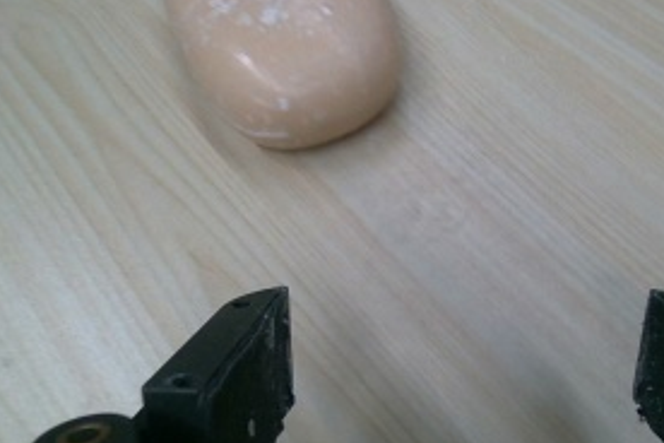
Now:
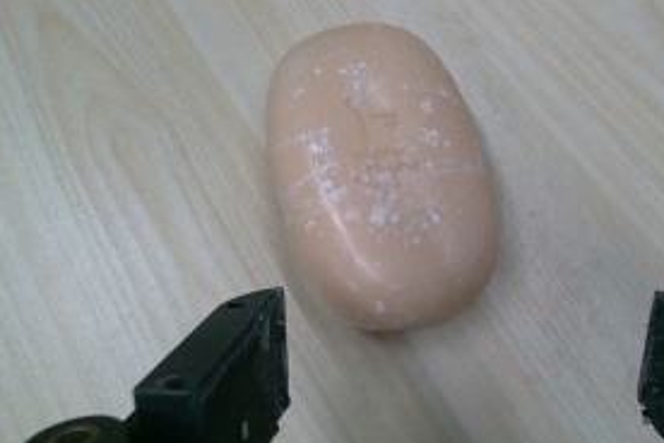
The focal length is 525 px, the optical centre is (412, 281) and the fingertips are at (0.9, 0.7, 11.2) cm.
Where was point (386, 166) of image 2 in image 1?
out of view
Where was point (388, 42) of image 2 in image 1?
out of view
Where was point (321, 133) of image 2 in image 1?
out of view
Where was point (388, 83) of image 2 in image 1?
out of view
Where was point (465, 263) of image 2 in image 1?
[362, 51]
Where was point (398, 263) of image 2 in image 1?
[294, 55]
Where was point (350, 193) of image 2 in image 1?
[239, 3]
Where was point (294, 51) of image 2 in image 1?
out of view
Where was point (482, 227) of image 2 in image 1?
[375, 16]
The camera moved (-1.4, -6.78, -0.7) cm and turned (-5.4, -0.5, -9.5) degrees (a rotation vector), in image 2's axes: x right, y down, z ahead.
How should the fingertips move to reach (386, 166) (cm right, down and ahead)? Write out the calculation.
Match in image 1: out of view, so can't triangulate
Depth by eye ≈ 13.6 cm
Right of the camera = (x − centre x) × depth / focal length = (386 − 412) × 13.6 / 525 = -0.7 cm
Down from the camera = (y − centre y) × depth / focal length = (166 − 281) × 13.6 / 525 = -3.0 cm
From the fingertips = (right, down, depth) − fingertips = (-0.7, -3.0, 13.6) − (0.9, 0.7, 11.2) = (-1.6, -3.7, 2.4) cm
Is that point where the fingertips would close? no
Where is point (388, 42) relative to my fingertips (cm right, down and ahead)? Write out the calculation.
Match in image 1: out of view, so can't triangulate
Depth by eye ≈ 14.9 cm
Right of the camera = (x − centre x) × depth / focal length = (388 − 412) × 14.9 / 525 = -0.7 cm
Down from the camera = (y − centre y) × depth / focal length = (42 − 281) × 14.9 / 525 = -6.8 cm
From the fingertips = (right, down, depth) − fingertips = (-0.7, -6.8, 14.9) − (0.9, 0.7, 11.2) = (-1.6, -7.5, 3.7) cm
Is that point where the fingertips would close? no
